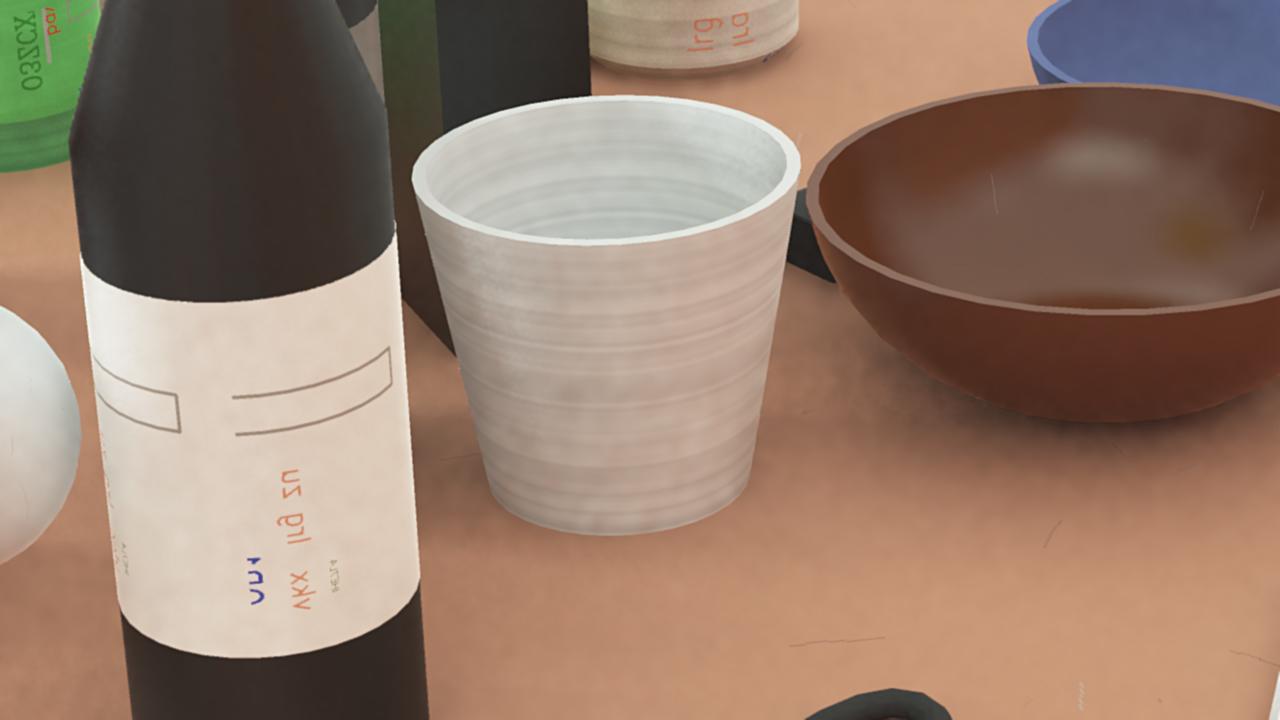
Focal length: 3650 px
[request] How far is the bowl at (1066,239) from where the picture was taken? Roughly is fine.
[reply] The distance from the camera to the bowl at (1066,239) is 94 cm.
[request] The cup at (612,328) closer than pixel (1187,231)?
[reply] yes
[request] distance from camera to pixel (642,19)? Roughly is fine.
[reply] The z-distance from the camera to pixel (642,19) is 107 cm.
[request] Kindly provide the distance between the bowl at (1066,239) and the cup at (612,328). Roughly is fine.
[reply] The distance from the bowl at (1066,239) to the cup at (612,328) is 18 cm.
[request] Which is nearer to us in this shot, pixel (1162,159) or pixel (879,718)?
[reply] In the depth comparison of pixel (1162,159) and pixel (879,718), the closer one is pixel (879,718).
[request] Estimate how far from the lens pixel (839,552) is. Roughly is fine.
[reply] The camera sees pixel (839,552) at a depth of 82 cm.
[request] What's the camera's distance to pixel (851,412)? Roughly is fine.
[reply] In camera coordinates, pixel (851,412) has a depth of 88 cm.
